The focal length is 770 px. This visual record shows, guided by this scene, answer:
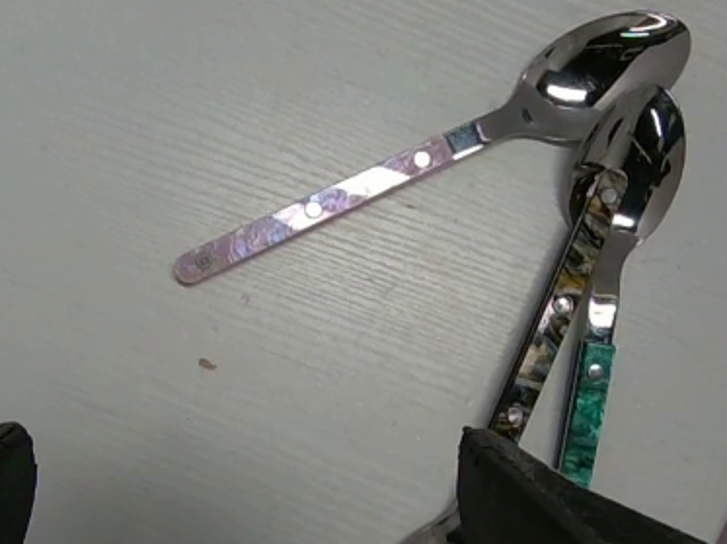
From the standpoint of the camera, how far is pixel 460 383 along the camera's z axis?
307 mm

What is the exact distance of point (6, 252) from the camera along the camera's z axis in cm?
28.6

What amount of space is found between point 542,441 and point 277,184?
5.76 inches

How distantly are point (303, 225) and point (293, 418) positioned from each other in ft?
0.25

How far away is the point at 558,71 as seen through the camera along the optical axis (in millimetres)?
307

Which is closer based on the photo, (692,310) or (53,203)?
(53,203)

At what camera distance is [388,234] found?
309mm

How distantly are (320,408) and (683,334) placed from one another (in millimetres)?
149

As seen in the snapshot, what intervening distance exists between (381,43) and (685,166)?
0.13 m

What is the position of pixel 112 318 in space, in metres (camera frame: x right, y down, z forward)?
(-0.098, 0.018, 0.289)

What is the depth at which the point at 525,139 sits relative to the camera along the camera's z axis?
1.056 ft

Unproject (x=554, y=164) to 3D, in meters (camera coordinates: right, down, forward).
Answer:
(0.075, -0.042, 0.322)

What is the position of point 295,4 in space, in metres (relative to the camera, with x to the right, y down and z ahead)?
(-0.028, -0.105, 0.314)

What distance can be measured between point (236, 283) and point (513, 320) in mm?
111

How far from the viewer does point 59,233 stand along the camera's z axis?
0.29 meters

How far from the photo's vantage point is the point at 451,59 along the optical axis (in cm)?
32.0

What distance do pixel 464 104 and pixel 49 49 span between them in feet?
0.54

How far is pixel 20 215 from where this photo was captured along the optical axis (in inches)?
11.35

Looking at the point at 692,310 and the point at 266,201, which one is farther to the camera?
the point at 692,310

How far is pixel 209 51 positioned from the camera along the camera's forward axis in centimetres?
30.6
